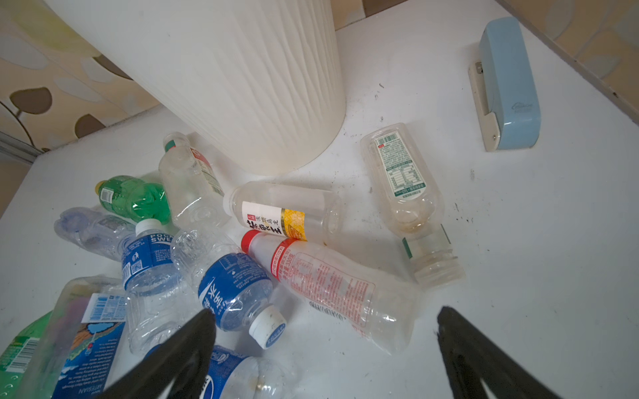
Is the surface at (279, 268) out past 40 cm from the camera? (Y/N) N
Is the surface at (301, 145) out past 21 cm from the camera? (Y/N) Y
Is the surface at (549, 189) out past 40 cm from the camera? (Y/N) N
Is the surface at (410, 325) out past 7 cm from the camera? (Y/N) Y
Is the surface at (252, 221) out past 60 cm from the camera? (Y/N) N
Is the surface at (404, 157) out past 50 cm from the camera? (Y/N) N
